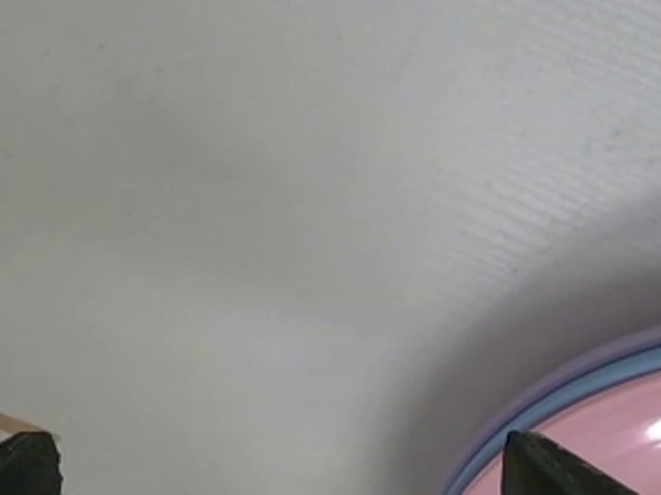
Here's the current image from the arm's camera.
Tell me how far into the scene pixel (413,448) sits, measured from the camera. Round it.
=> The depth is 29 cm.
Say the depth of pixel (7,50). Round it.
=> 25 cm from the camera.
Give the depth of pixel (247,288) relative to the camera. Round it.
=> Somewhere near 27 cm.
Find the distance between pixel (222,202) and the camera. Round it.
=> The camera is 26 cm from pixel (222,202).
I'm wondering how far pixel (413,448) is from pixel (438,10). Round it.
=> 14 cm
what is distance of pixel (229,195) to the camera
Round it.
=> Roughly 26 cm from the viewpoint.
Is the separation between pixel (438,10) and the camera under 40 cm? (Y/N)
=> Y
